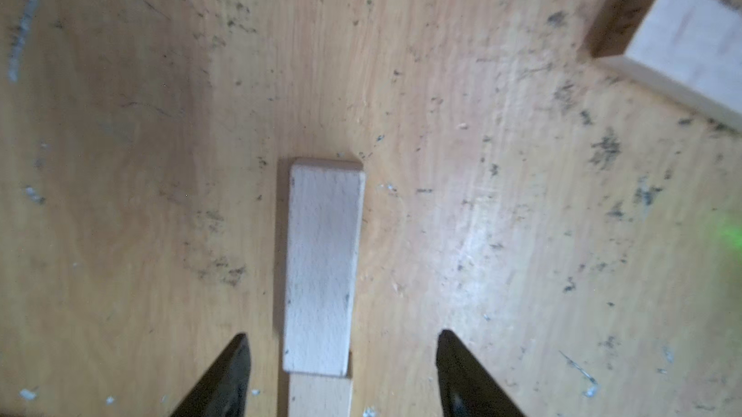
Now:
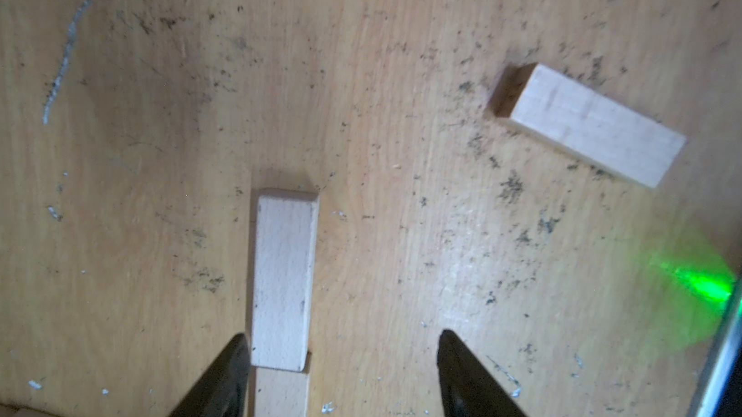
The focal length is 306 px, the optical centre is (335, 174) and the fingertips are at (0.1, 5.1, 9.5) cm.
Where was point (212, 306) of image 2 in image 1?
[233, 302]
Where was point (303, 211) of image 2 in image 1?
[348, 183]
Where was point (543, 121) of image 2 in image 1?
[668, 58]
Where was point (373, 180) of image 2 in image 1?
[431, 144]
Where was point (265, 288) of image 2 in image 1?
[300, 280]
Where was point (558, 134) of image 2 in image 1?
[686, 75]
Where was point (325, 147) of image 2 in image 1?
[372, 103]
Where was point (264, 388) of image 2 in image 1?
[300, 396]
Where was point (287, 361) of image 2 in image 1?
[327, 365]
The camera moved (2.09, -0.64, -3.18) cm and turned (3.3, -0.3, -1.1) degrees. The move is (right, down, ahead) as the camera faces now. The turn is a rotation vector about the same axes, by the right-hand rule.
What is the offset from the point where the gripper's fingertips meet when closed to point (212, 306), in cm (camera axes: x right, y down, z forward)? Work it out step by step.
In image 1: (233, 302)
Lens distortion: small
Corrected for the turn = (233, 302) rotated by (-3.3, 0.3, 1.1) degrees = (229, 321)
Disparity in x = 229 - 212 = 17 px
Pixels from centre = 229 - 335 = -106 px
Depth = (focal length · move right - pixels from centre · move ahead) / disparity = (306 · 2.09 - (-106) · (-3.18)) / 17 = (639.54 - 337.08) / 17 = 302.46 / 17 = 17.8 cm
Right of the camera ≈ -7.2 cm
Down from the camera ≈ 7.2 cm
From the fingertips = (right, down, depth) - fingertips = (-7.2, 7.2, 17.8) - (0.1, 5.1, 9.5) = (-7.3, 2.1, 8.3) cm
Would closing now pinch that exact spot? no
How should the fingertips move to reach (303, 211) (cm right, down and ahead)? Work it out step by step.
In image 1: (348, 183)
Lens distortion: small
Corrected for the turn = (348, 183) rotated by (-3.3, 0.3, 1.1) degrees = (349, 201)
Disparity in x = 349 - 303 = 46 px
Pixels from centre = 349 - 335 = 14 px
Depth = (focal length · move right - pixels from centre · move ahead) / disparity = (306 · 2.09 - 14 · (-3.18)) / 46 = (639.54 - (-44.52)) / 46 = 684.06 / 46 = 14.9 cm
Right of the camera = (x - centre x) · depth / focal length = (303 - 335) · 14.9 / 306 = -1.6 cm
Down from the camera = (y - centre y) · depth / focal length = (211 - 174) · 14.9 / 306 = 1.8 cm
From the fingertips = (right, down, depth) - fingertips = (-1.6, 1.8, 14.9) - (0.1, 5.1, 9.5) = (-1.7, -3.3, 5.4) cm
Would closing now pinch that exact spot? no
